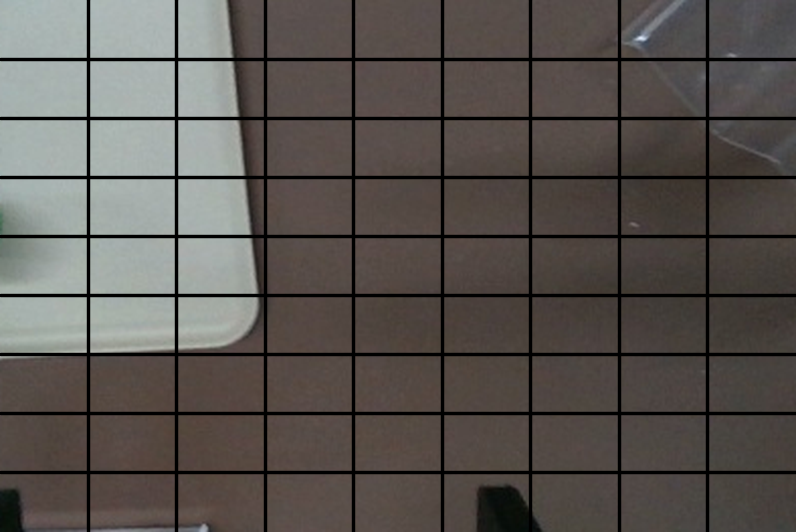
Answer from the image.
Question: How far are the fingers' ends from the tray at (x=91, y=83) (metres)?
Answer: 0.401 meters

